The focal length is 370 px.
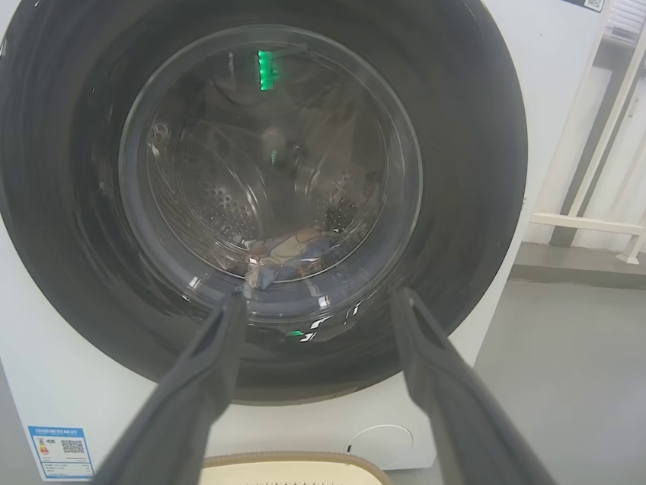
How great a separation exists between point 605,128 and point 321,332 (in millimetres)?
1704

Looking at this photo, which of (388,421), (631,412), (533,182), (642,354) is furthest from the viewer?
(642,354)

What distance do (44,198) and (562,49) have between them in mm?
499

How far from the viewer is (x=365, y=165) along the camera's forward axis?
384 mm

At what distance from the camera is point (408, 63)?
0.32 metres

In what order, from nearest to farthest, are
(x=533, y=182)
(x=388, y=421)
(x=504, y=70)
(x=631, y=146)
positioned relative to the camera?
(x=504, y=70), (x=533, y=182), (x=388, y=421), (x=631, y=146)

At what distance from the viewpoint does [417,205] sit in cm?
38.2

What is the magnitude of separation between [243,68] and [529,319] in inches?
46.16

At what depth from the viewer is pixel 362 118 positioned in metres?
0.36

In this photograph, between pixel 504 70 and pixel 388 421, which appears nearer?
pixel 504 70

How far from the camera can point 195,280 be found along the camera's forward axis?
42.0 centimetres

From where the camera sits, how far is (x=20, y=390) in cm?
43.1

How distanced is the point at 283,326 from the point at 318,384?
0.08 metres

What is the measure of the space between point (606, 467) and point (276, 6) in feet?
3.04

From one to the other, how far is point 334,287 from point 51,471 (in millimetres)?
476

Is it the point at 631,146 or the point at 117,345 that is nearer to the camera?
the point at 117,345

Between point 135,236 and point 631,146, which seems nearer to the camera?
point 135,236

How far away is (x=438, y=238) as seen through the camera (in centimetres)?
38.6

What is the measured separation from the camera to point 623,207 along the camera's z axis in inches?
64.76

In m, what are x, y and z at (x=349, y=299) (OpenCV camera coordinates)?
(0.032, 0.068, 0.431)

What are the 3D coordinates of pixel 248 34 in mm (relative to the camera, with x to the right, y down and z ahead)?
(-61, -173, 316)

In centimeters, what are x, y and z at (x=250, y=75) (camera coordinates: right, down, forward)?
(-6.4, -14.9, 34.1)

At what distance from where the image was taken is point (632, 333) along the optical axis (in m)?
1.17
